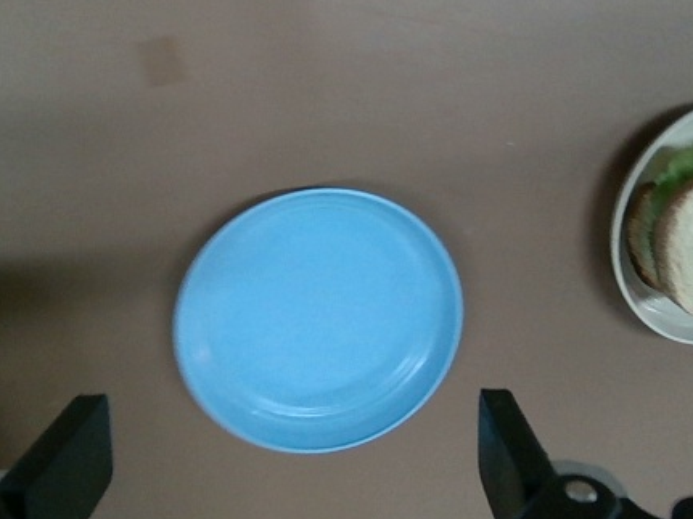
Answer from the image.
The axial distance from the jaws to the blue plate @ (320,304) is 278 millimeters.
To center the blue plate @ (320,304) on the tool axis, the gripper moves 3 millimeters to the left and 58 millimeters down.
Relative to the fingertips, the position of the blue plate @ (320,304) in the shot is higher.
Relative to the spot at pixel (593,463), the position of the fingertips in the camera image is higher.
